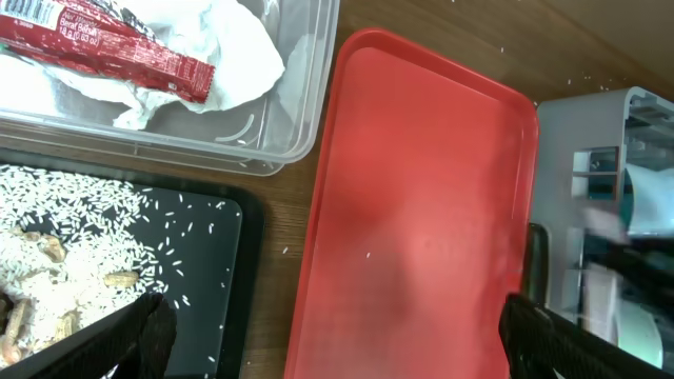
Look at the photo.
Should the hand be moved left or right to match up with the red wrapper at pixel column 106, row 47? left
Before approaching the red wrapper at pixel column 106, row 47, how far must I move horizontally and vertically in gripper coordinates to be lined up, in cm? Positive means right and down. [-14.3, -5.9]
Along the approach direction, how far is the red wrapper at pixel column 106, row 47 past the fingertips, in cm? 15.7
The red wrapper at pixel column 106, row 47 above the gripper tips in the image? yes
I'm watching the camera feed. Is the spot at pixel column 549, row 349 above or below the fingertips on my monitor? below
